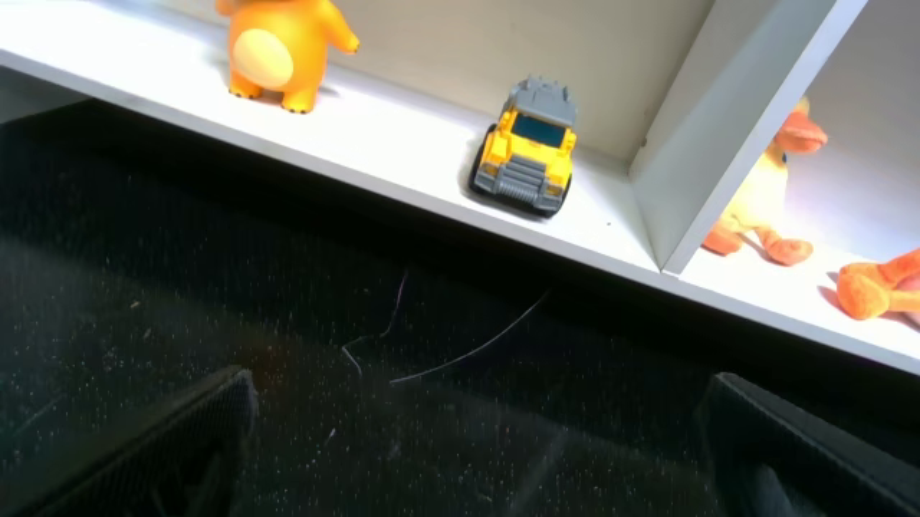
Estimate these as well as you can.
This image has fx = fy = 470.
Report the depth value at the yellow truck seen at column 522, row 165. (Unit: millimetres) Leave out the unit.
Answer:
283
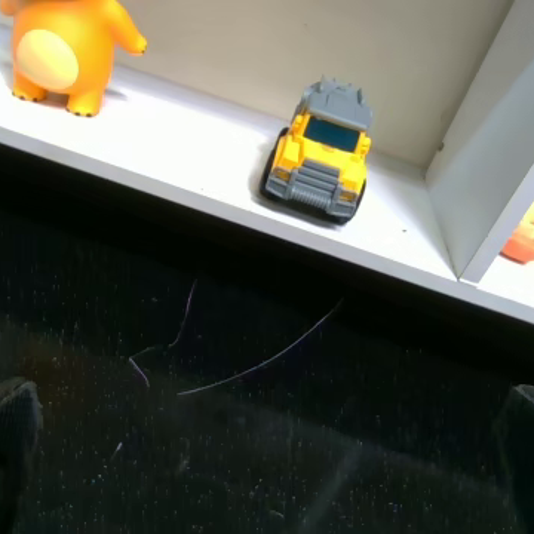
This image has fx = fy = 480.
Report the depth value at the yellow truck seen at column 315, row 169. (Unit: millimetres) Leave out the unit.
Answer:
283
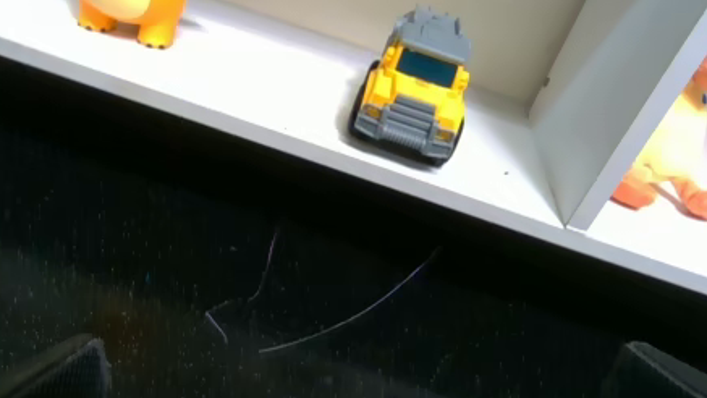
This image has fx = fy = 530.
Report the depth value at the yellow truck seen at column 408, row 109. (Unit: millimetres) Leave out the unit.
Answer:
283
